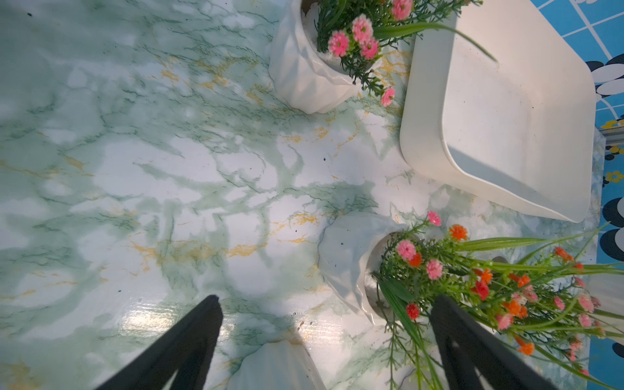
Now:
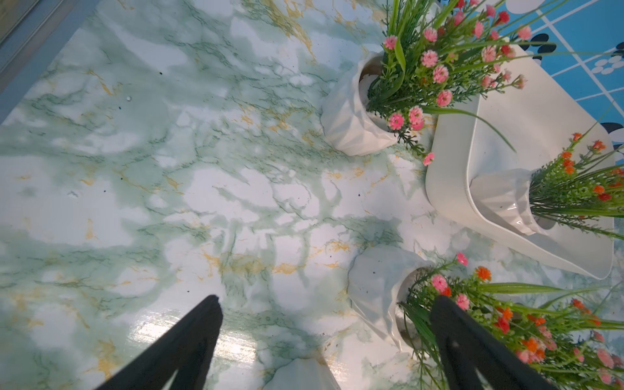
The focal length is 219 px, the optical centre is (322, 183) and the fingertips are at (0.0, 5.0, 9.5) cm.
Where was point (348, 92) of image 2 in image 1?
[290, 24]
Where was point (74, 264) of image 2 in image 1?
out of view
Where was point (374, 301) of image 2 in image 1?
[342, 274]
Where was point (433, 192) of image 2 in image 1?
[408, 149]
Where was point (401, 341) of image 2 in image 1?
[373, 315]
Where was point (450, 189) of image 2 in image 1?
[426, 143]
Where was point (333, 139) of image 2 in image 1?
[285, 94]
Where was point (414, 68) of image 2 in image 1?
out of view
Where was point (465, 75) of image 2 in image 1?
out of view
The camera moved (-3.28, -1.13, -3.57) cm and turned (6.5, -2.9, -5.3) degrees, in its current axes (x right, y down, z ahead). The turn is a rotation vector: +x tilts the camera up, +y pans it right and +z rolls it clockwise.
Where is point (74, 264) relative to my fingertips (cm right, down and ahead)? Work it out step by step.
In image 1: out of view, so can't triangulate
Depth by eye ≈ 18.2 cm
Right of the camera ≈ -20.7 cm
Down from the camera ≈ 6.3 cm
From the fingertips = (right, down, depth) - fingertips = (-20.7, 6.3, 18.2) - (0.0, 5.0, 9.5) = (-20.7, 1.3, 8.7) cm
If I closed now, would that point be between the fingertips? no
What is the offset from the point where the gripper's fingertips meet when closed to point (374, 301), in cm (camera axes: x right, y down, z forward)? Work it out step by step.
In image 1: (342, 274)
Lens distortion: small
With the camera's turn undone = (342, 274) rotated by (-6.5, 2.9, 5.3) degrees = (344, 307)
Disparity in x = 344 - 374 = -30 px
Pixels from centre = 344 - 322 = 22 px
Depth = (focal length · move right - pixels from centre · move ahead) / disparity = (219 · (-3.28) - 22 · (-3.57)) / (-30) = (-718.32 - (-78.54)) / (-30) = -639.78 / (-30) = 21.3 cm
Right of the camera ≈ 5.1 cm
Down from the camera ≈ 10.7 cm
From the fingertips = (right, down, depth) - fingertips = (5.1, 10.7, 21.3) - (0.0, 5.0, 9.5) = (5.1, 5.7, 11.8) cm
If I closed now, would that point be between the fingertips? no
